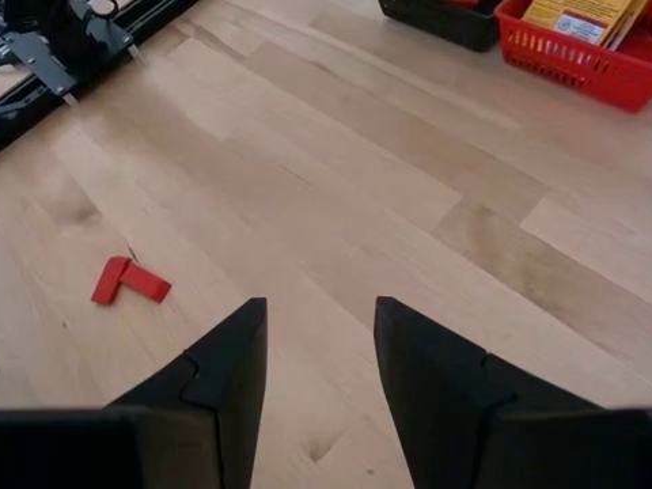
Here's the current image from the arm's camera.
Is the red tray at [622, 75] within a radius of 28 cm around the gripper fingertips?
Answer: no
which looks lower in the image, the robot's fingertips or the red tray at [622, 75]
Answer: the robot's fingertips
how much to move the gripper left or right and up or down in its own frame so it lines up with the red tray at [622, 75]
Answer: 26.1 cm to the right; 5.7 cm up
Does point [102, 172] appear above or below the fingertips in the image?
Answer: above
